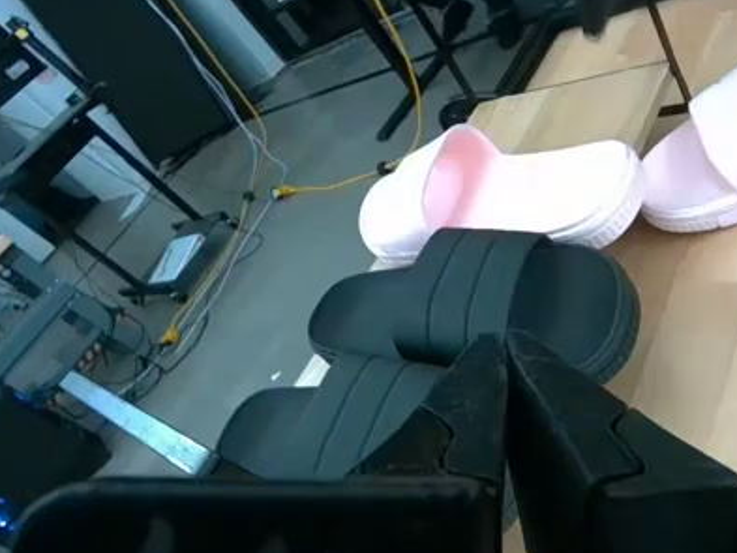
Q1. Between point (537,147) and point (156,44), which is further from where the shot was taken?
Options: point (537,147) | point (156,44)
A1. point (156,44)

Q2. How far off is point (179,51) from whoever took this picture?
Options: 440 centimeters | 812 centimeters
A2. 440 centimeters

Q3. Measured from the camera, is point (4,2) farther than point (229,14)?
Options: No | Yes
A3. No

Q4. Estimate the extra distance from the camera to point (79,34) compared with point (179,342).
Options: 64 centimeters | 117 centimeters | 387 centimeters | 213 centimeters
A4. 117 centimeters

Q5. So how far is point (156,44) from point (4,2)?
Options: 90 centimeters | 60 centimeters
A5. 90 centimeters

